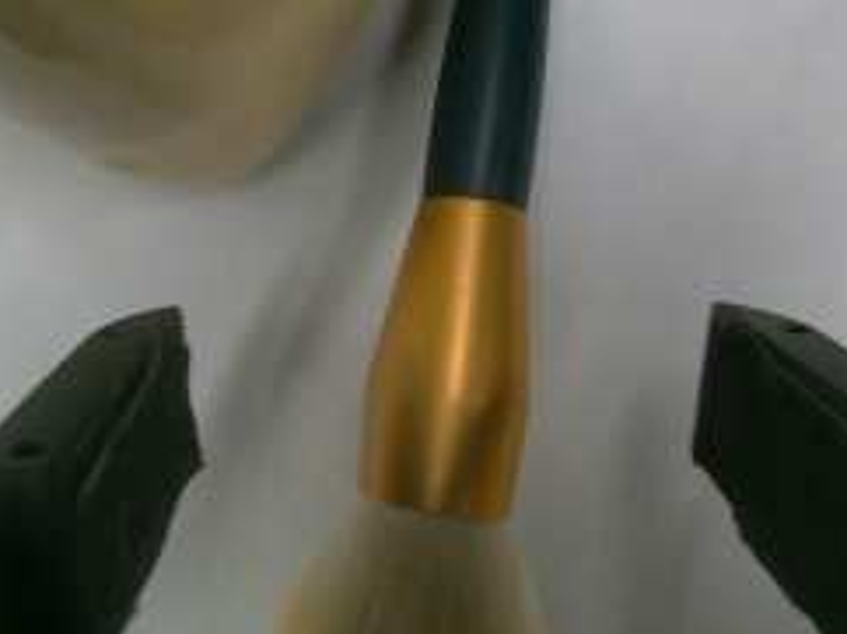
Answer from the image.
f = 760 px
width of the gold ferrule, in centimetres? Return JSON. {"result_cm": 2.2}
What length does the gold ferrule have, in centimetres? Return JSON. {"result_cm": 4.5}
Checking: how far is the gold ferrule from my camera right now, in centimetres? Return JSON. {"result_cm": 10.7}
